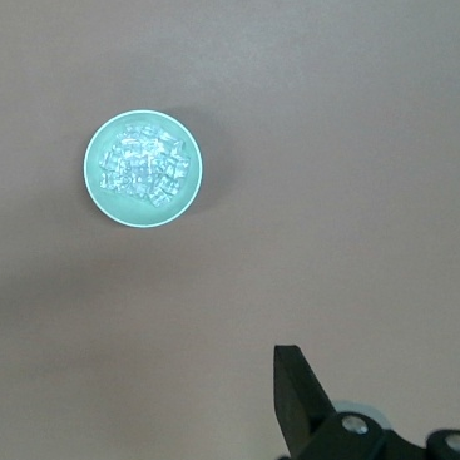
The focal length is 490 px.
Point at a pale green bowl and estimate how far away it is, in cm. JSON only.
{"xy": [130, 212], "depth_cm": 57.9}
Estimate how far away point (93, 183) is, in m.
0.57
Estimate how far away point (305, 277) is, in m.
0.62
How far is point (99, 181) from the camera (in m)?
0.57
